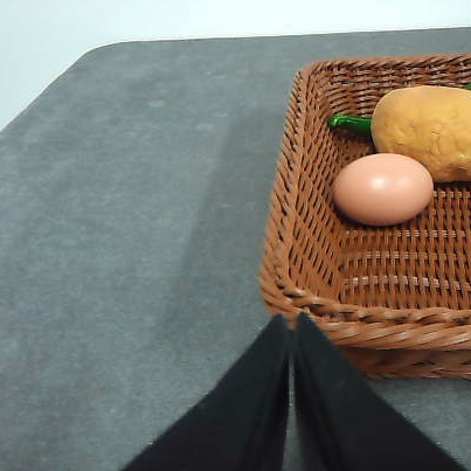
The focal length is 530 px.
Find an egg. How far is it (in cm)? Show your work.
Position in the image: (385, 188)
Edges: (333, 189), (433, 189)
Size in the image = 433 - 333 = 100 px
Real size ≈ 5.8 cm
Distance = focal length · real size / size in the image = 530 · 5.8 / 100 = 30.7 cm
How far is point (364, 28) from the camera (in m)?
0.691
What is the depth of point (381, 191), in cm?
30.0
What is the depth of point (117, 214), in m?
0.368
